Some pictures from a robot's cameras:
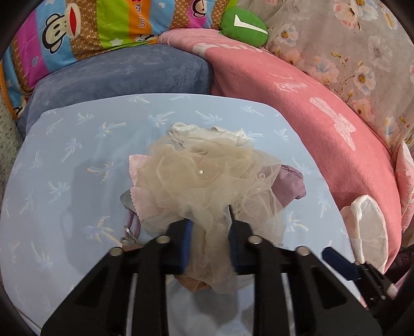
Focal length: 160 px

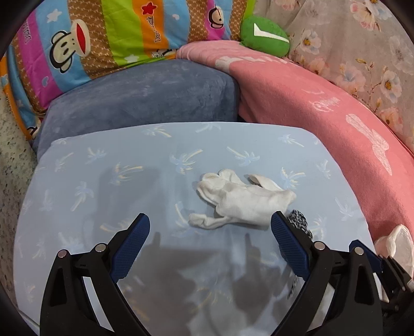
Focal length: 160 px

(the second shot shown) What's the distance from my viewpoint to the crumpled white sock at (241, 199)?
16.0 cm
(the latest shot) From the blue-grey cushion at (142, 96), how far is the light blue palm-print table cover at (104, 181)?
29.1 cm
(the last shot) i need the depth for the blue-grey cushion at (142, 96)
38.0 cm
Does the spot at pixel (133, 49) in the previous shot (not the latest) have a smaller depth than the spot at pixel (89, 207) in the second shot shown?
no
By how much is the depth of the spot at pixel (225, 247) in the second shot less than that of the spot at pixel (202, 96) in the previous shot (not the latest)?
17.7 cm
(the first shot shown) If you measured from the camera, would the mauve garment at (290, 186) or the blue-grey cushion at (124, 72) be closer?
the mauve garment
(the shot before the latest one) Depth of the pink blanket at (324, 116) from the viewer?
35.8 cm
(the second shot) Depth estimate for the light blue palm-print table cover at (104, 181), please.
19.2 cm
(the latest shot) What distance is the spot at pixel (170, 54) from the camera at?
64.7 cm
